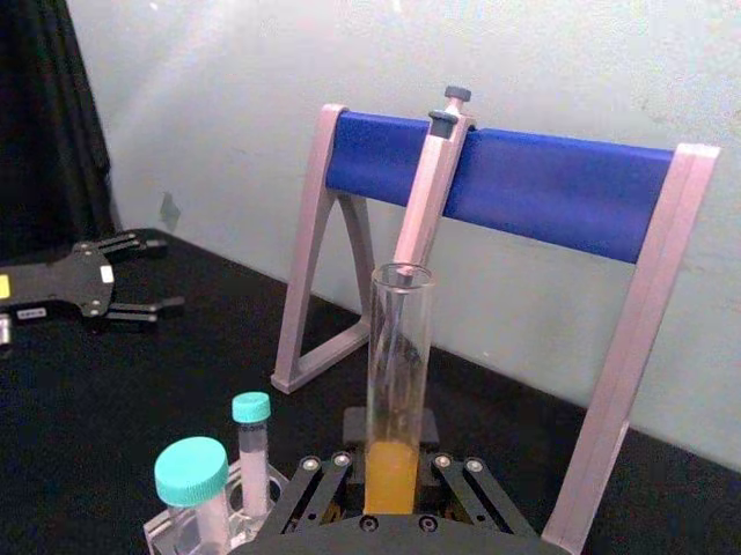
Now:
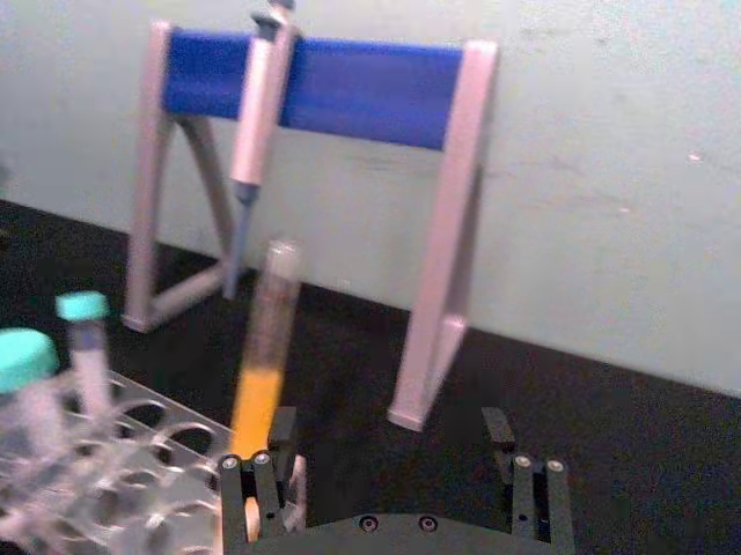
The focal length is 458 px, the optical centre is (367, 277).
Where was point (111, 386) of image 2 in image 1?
[269, 484]
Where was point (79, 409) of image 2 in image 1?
[242, 505]
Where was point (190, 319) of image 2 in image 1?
[330, 383]
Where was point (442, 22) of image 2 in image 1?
[630, 99]
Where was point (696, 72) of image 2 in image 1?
out of view
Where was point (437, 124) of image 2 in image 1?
[629, 231]
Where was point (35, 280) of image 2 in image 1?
[197, 324]
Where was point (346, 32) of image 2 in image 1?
[513, 106]
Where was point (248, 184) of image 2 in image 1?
[407, 274]
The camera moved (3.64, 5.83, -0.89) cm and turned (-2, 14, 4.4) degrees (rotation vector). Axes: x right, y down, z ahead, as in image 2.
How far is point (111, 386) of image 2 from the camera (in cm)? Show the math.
In image 1: (269, 484)
Lens distortion: small
Corrected for the turn = (269, 484) rotated by (2, -14, -4.4) degrees = (163, 493)
Disparity in y = 493 − 386 = 107 px
Pixels from centre = 493 − 277 = 216 px
Depth = (focal length × move down − pixels from centre × move ahead) / disparity = (458 × 5.83 − 216 × (-0.89)) / 107 = (2670.14 − (-192.24)) / 107 = 2862.38 / 107 = 26.8 cm
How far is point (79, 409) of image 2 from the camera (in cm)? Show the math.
In image 1: (242, 505)
Lens distortion: small
Corrected for the turn = (242, 505) rotated by (2, -14, -4.4) degrees = (134, 521)
Disparity in y = 521 − 409 = 112 px
Pixels from centre = 521 − 277 = 244 px
Depth = (focal length × move down − pixels from centre × move ahead) / disparity = (458 × 5.83 − 244 × (-0.89)) / 112 = (2670.14 − (-217.16)) / 112 = 2887.3 / 112 = 25.8 cm
